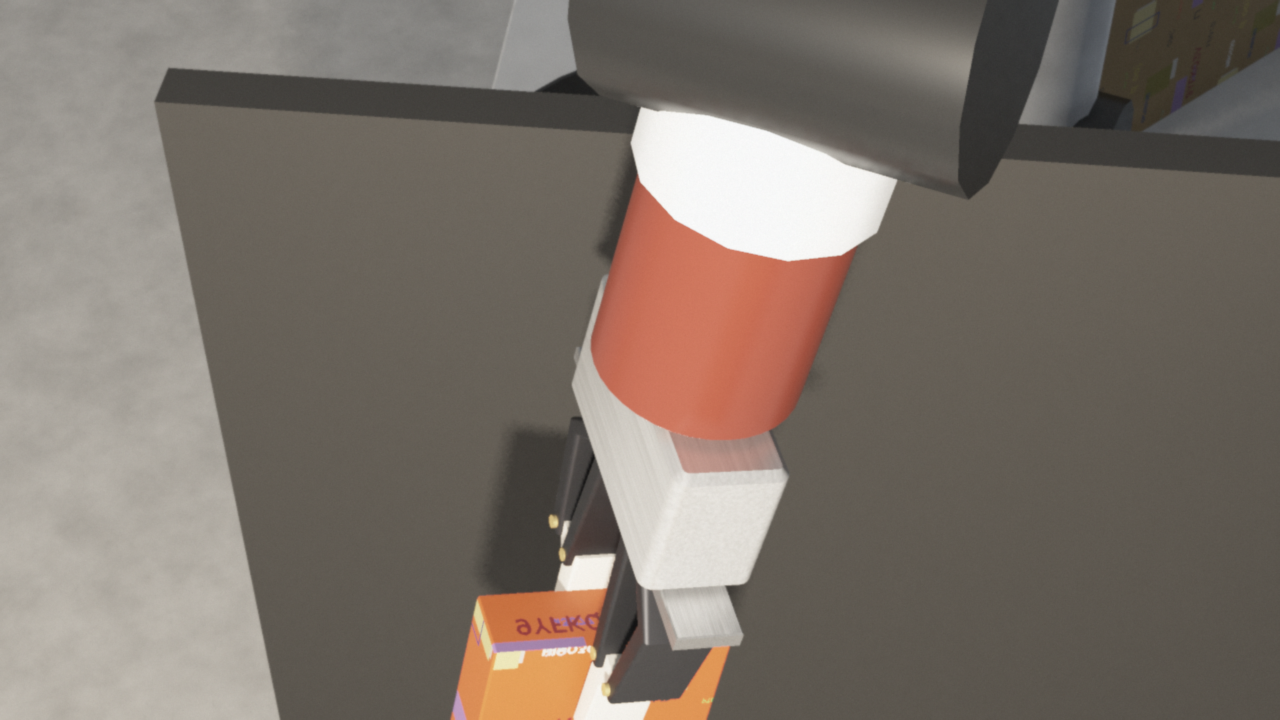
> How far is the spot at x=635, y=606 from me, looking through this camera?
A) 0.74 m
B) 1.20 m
A)
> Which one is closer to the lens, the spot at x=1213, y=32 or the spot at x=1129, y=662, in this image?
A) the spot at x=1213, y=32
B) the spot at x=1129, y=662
B)
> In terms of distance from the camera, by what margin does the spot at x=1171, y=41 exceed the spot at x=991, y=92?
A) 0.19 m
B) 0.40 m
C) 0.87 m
C)
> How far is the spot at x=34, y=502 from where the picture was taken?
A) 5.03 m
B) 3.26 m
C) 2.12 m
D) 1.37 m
C)
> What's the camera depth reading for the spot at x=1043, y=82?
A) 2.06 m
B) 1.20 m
B)
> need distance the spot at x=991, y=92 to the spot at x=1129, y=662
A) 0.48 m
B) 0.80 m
A)
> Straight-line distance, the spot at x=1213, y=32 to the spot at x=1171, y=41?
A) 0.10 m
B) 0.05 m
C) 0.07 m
B)
